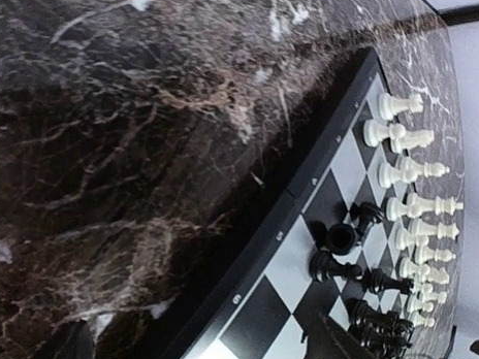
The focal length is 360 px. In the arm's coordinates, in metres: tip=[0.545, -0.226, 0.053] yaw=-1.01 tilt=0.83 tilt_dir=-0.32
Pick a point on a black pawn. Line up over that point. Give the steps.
Black pawn: at (322, 267)
Where the gripper would land: (143, 309)
Gap right in the picture ≈ 0.080 m
Gap up in the picture ≈ 0.003 m
Picture right, in the arm's axes = (cos(yaw), sin(yaw)) = (cos(-1.01), sin(-1.01)) = (0.532, -0.847)
Picture up, in the arm's axes = (-sin(yaw), cos(yaw)) = (0.847, 0.532)
Move = gap right · picture right + gap up · picture up = 0.080 · (0.532, -0.847) + 0.003 · (0.847, 0.532) = (0.045, -0.066) m
Goal = tip + move = (0.545, -0.226) + (0.045, -0.066) = (0.590, -0.292) m
Length of the move = √(0.045² + (-0.066)²) = 0.080 m
Lined up before moving (within 0.02 m)? 0.080 ≥ 0.02, so no
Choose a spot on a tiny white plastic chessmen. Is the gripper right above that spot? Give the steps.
Tiny white plastic chessmen: at (421, 138)
Where the gripper would land: (143, 309)
Gap right in the picture ≈ 0.183 m
Gap up in the picture ≈ 0.067 m
Picture right, in the arm's axes = (cos(yaw), sin(yaw)) = (cos(-1.01), sin(-1.01)) = (0.532, -0.847)
Picture up, in the arm's axes = (-sin(yaw), cos(yaw)) = (0.847, 0.532)
Move = gap right · picture right + gap up · picture up = 0.183 · (0.532, -0.847) + 0.067 · (0.847, 0.532) = (0.154, -0.119) m
Goal = tip + move = (0.545, -0.226) + (0.154, -0.119) = (0.699, -0.345) m
Length of the move = √(0.154² + (-0.119)²) = 0.195 m
Lined up (within 0.02 m)? 0.195 ≥ 0.02, so no
